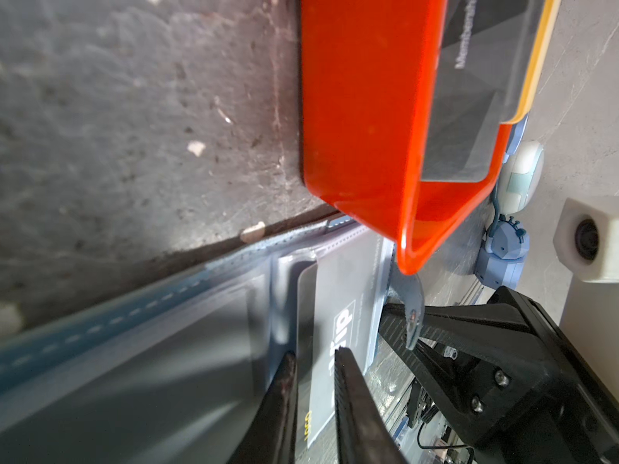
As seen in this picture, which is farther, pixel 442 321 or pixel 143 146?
pixel 442 321

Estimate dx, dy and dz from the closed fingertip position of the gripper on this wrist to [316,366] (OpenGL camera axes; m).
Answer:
(0.000, -0.003, -0.010)

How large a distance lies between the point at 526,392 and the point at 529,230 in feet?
1.716

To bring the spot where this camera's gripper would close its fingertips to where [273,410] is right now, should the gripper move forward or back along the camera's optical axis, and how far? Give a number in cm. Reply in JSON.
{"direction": "back", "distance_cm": 2.4}

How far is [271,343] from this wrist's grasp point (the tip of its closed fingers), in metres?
0.021

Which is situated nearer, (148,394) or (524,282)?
(148,394)

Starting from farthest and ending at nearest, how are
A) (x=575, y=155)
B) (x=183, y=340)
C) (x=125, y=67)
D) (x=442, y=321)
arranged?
(x=575, y=155) → (x=442, y=321) → (x=183, y=340) → (x=125, y=67)

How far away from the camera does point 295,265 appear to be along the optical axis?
8.3cm

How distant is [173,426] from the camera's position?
7.2 centimetres

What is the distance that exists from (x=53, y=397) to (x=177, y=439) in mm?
34

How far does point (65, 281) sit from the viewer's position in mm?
49

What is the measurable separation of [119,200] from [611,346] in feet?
0.633

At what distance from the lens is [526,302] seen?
0.164m

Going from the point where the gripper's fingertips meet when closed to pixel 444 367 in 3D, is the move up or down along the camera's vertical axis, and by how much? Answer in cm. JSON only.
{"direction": "down", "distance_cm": 3.2}

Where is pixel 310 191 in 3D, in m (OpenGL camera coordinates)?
(0.001, 0.012, -0.082)

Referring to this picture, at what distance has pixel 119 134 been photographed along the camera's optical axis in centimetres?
4.8

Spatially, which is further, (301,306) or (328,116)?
(301,306)

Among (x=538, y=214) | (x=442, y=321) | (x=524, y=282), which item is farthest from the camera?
(x=524, y=282)

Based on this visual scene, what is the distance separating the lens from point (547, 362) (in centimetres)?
12.0

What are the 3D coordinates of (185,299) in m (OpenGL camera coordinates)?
(-0.030, -0.015, -0.065)

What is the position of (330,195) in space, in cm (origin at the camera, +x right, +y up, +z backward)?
(0.6, 1.0, -7.2)

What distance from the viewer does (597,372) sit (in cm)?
12.5

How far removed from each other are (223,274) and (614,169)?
2.131ft

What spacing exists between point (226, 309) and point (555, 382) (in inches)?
6.01

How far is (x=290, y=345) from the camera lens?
93 mm

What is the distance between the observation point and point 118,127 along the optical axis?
0.156 ft

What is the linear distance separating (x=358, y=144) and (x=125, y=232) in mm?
51
